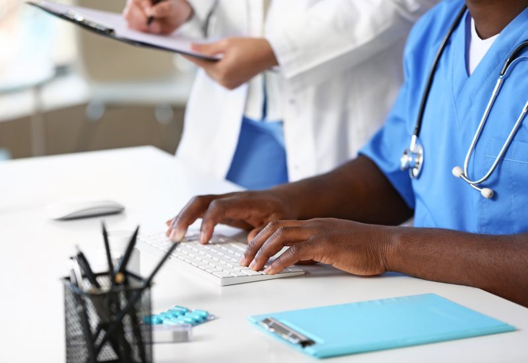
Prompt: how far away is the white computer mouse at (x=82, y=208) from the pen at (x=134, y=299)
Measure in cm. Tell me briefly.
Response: Best guess: 70 centimetres.

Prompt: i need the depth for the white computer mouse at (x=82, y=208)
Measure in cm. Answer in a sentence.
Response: The depth is 186 centimetres.

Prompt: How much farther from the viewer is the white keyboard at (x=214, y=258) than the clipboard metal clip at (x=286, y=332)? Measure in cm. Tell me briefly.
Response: About 28 centimetres.

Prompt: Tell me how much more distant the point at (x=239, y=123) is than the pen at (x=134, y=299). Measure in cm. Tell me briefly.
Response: by 113 centimetres

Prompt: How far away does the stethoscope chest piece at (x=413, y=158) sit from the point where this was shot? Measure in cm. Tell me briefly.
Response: About 180 centimetres.

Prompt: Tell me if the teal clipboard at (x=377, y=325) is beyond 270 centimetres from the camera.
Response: no

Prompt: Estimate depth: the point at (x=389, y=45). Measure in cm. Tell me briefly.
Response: Around 221 centimetres.

